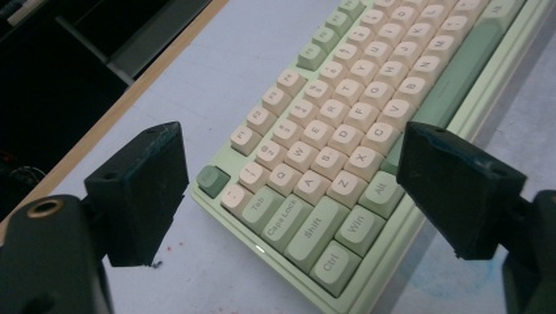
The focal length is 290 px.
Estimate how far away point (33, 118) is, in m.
1.37
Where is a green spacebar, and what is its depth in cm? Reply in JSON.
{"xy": [438, 107], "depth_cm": 16.1}
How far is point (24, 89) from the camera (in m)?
1.30
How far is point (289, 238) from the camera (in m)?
0.16
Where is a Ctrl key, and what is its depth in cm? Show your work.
Pixel: (336, 264)
Edges: (322, 287), (347, 250)
Span in the image = √((347 − 322)² + (287 − 250)²) = 45 px
Actual span ≈ 2.2 cm
Distance from the camera = focal length × actual span ÷ span in the image = 290 × 2.2 ÷ 45 = 14.2 cm
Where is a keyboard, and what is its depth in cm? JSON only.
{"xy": [401, 60], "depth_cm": 19.1}
